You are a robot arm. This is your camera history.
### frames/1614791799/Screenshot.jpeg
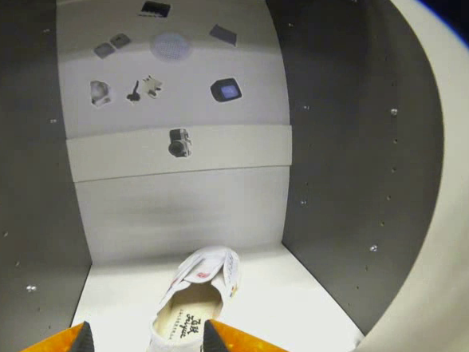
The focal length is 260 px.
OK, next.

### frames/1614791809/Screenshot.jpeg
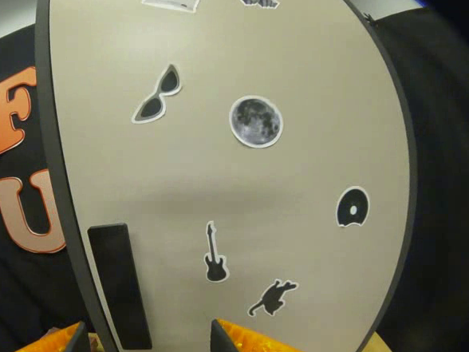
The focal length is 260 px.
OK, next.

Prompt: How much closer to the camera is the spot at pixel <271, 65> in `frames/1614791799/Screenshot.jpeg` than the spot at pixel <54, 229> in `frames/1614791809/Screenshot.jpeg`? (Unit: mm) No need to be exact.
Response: 227

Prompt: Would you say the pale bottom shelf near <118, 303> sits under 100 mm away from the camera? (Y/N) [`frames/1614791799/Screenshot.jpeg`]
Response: N.

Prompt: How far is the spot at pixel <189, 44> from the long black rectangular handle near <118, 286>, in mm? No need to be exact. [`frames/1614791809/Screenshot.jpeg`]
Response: 239

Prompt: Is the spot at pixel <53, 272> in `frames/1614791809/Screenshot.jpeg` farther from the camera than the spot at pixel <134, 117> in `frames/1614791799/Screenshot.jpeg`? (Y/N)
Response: Y.

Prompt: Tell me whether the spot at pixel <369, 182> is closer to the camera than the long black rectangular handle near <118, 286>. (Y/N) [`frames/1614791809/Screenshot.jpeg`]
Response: N.

